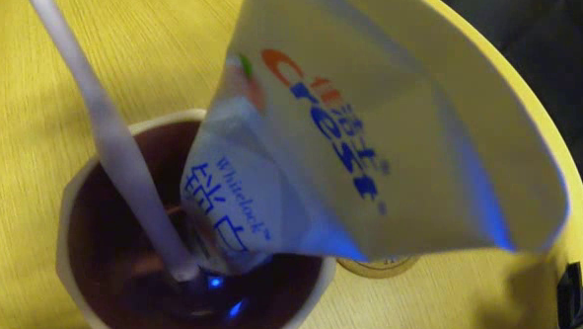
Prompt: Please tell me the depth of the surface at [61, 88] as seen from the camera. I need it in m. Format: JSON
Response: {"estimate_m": 0.193}

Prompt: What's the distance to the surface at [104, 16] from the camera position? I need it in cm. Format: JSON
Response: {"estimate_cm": 23.6}

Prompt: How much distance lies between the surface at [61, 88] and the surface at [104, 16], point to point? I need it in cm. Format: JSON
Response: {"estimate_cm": 10.6}

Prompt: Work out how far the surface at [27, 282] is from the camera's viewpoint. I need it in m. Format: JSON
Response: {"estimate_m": 0.132}

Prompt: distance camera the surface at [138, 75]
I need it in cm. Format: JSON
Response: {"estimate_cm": 21.6}

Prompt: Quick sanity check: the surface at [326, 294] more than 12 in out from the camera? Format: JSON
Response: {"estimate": false}

